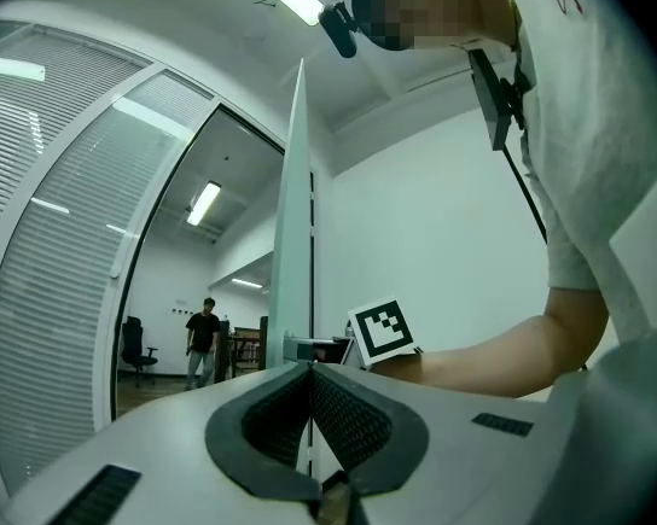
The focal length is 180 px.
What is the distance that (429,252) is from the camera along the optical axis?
98.5 centimetres

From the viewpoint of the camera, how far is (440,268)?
0.923 meters

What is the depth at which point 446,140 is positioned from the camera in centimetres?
115.5

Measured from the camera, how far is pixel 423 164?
1.204 metres

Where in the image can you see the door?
[292, 234]

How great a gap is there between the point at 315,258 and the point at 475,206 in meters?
0.995

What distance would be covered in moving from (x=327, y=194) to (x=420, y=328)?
1188 millimetres

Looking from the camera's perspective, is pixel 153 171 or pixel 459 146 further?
pixel 459 146

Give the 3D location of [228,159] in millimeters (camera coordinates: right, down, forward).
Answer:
(-1478, -1603, 2364)

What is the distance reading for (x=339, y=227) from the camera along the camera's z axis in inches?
54.92

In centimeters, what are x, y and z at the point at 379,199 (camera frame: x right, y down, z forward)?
(37.8, -46.2, 130.2)

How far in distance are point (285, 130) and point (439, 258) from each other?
1.408 metres

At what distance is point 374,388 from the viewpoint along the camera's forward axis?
71 millimetres

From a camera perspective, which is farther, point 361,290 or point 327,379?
point 361,290

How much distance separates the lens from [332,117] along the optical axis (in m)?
2.139

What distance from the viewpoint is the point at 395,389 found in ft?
0.228

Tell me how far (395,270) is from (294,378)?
1.058 meters

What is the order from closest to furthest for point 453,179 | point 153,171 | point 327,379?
point 327,379
point 153,171
point 453,179
